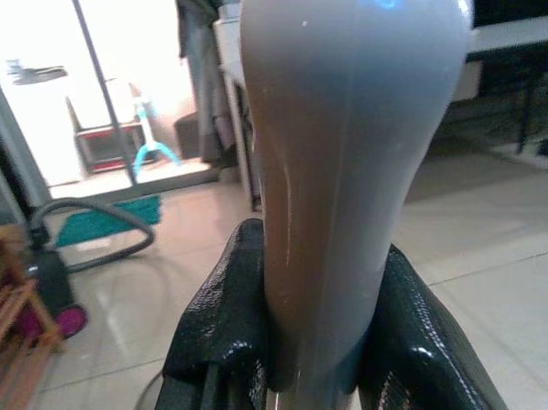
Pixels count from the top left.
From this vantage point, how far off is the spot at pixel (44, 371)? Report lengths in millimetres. about 969 mm
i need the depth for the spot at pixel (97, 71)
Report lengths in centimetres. about 157.6 cm
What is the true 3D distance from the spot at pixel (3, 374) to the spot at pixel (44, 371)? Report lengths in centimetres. about 9.6 cm
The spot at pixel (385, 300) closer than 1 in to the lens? no
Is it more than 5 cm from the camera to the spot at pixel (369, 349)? yes
